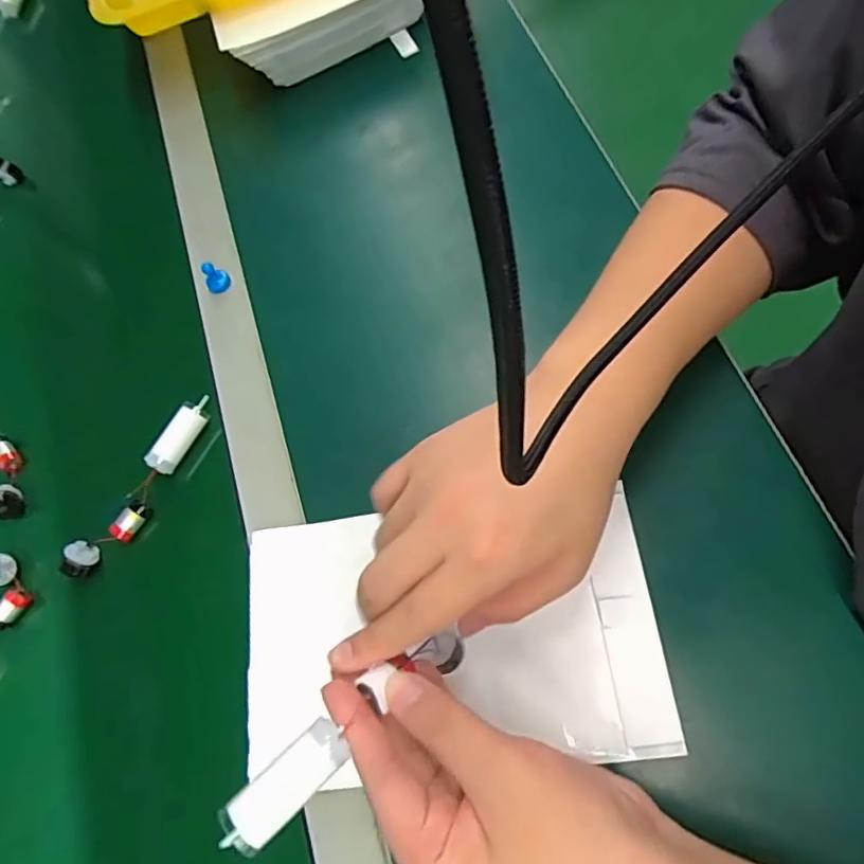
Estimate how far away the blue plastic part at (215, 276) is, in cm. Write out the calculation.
Opposite edges: (211, 263), (211, 293)
Real span ≈ 2.4 cm
Span in the image = 293 − 263 = 30 px
Focal length ≈ 600 px
Distance from the camera = focal length × real span ÷ span in the image = 600 × 2.4 ÷ 30 = 48.0 cm
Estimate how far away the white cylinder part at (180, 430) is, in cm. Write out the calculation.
Opposite edges: (208, 395), (153, 471)
Real span ≈ 6.7 cm
Span in the image = √((208 − 153)² + (471 − 395)²) = 94 px
Distance from the camera = focal length × real span ÷ span in the image = 600 × 6.7 ÷ 94 = 42.8 cm
